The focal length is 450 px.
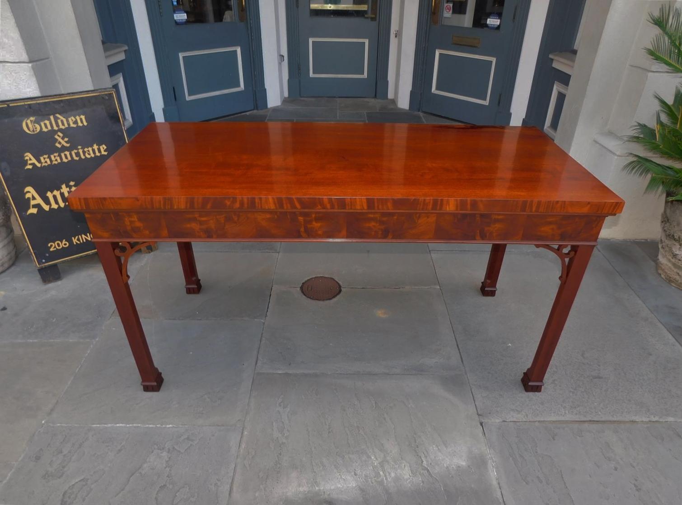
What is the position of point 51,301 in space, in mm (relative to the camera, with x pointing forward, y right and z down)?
(2527, -1637, 279)

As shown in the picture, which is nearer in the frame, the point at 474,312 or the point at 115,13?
the point at 474,312

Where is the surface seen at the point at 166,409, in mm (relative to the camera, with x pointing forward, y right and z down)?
(1895, -737, 663)

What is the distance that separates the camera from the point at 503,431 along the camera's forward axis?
182 centimetres

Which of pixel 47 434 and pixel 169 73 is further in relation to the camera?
pixel 169 73

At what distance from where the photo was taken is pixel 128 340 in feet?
5.90

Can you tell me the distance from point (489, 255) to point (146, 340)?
1892mm

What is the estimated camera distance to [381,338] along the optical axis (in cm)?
228

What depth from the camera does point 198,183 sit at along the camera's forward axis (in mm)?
1520

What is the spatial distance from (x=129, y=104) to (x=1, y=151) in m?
1.92

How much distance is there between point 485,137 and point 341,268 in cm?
122

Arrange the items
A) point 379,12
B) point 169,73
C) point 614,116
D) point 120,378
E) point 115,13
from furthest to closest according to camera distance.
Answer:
point 379,12 > point 169,73 > point 115,13 > point 614,116 > point 120,378

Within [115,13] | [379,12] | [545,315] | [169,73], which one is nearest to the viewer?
[545,315]

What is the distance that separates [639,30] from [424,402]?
2579 mm

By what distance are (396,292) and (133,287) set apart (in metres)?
1.55

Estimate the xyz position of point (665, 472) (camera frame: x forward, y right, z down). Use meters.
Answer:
(1.68, 1.22, 0.83)

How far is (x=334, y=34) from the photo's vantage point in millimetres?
5648

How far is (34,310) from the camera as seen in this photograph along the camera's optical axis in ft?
8.07

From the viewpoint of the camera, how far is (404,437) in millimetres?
1779

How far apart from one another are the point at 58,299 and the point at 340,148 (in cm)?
188

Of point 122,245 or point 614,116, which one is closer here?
point 122,245

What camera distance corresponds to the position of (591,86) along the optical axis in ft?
9.50

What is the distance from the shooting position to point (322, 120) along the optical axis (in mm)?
5227
